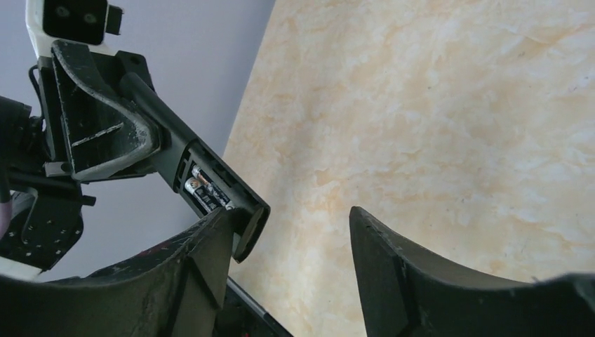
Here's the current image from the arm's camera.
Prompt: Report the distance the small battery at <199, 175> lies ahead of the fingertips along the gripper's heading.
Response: about 0.024 m

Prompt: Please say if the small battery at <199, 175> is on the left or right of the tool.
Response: left

